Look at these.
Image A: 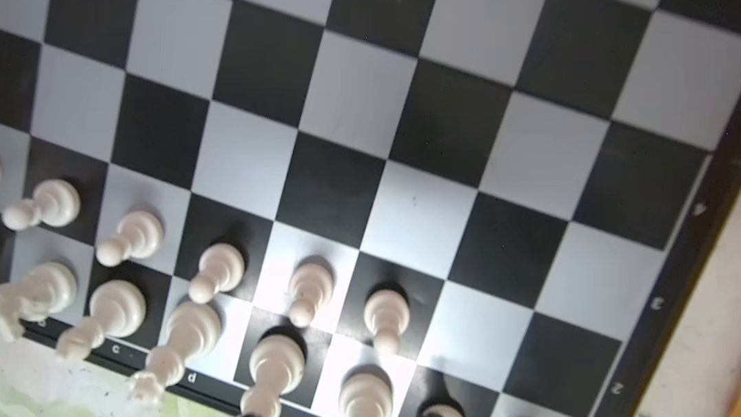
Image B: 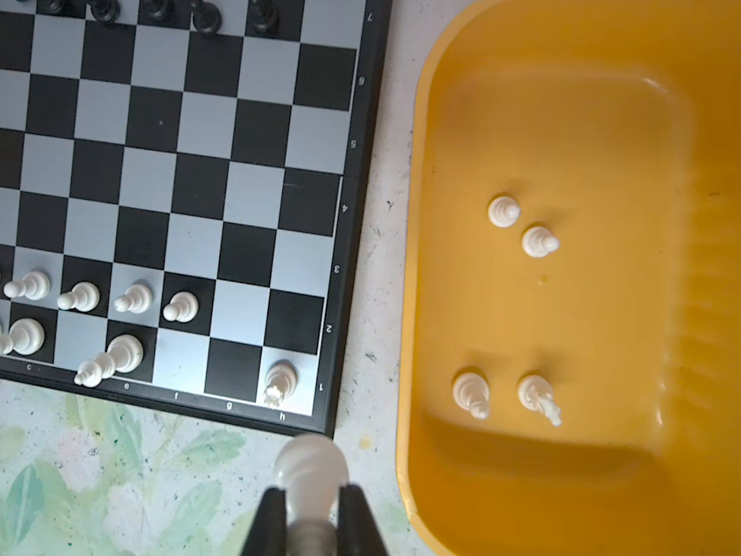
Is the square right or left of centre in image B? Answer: left
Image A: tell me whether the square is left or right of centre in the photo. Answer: right
